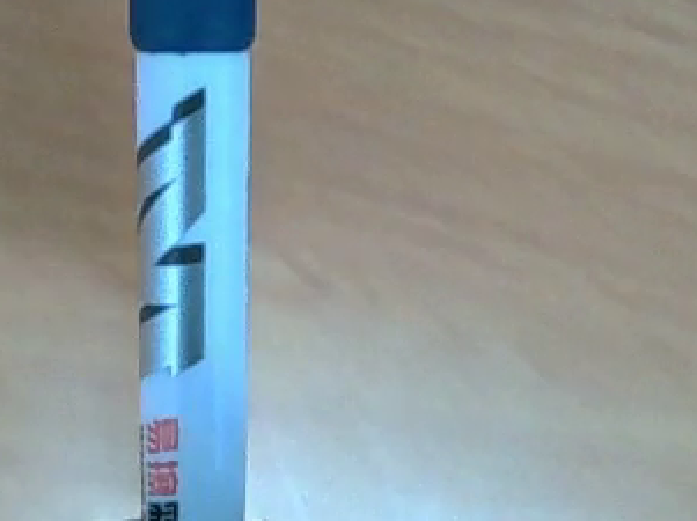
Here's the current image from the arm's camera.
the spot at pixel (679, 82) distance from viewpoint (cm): 14
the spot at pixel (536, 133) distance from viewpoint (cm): 13
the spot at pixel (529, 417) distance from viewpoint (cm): 15
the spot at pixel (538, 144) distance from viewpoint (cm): 13
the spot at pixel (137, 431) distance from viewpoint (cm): 13
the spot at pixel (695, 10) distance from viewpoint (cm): 13
